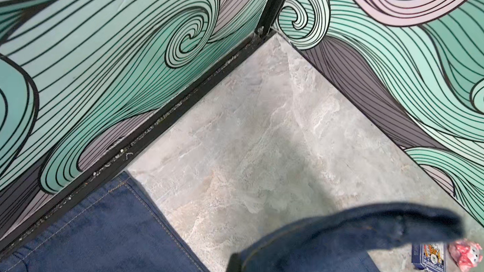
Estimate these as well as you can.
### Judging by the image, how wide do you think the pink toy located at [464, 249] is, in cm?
The real width of the pink toy located at [464, 249] is roughly 6cm.

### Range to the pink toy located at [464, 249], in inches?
The pink toy located at [464, 249] appears at a camera distance of 17in.

